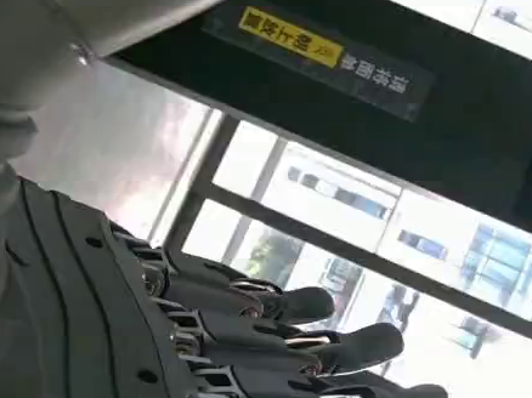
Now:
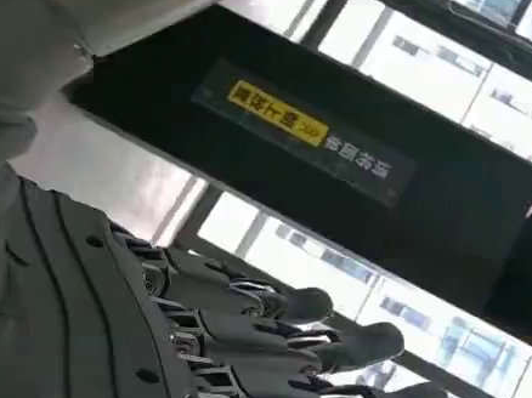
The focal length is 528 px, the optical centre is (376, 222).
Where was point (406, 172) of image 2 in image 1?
[424, 85]
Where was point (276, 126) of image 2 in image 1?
[289, 50]
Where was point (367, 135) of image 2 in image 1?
[382, 51]
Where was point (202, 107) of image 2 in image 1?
[213, 37]
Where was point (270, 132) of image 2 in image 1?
[283, 57]
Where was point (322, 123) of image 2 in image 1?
[336, 43]
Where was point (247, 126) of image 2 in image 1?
[260, 53]
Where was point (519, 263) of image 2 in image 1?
out of view
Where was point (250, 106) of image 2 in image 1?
[262, 32]
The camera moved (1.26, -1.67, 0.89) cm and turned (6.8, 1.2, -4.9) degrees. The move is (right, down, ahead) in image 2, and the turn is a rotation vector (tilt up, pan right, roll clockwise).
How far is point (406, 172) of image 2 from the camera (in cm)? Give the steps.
Match in image 1: (424, 85)
Lens distortion: small
With the camera's turn undone = (424, 85) rotated by (-6.8, -1.2, 4.9) degrees = (421, 154)
Parallax in y = 154 - 172 = -18 px
Pixels from centre = 154 - 222 = -68 px
Depth = (focal length * move down - pixels from centre * move ahead) / parallax = (528 * (-1.67) - (-68) * 0.89) / (-18) = (-881.76 - (-60.52)) / (-18) = -821.24 / (-18) = 45.6 cm
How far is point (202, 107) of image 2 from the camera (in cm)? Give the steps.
Match in image 1: (213, 37)
Lens distortion: small
With the camera's turn undone = (213, 37) rotated by (-6.8, -1.2, 4.9) degrees = (220, 91)
Parallax in x = 220 - 202 = 18 px
Pixels from centre = 220 - 376 = -156 px
Depth = (focal length * move right - pixels from centre * move ahead) / parallax = (528 * 1.26 - (-156) * 0.89) / 18 = (665.28 - (-138.84)) / 18 = 804.12 / 18 = 44.7 cm
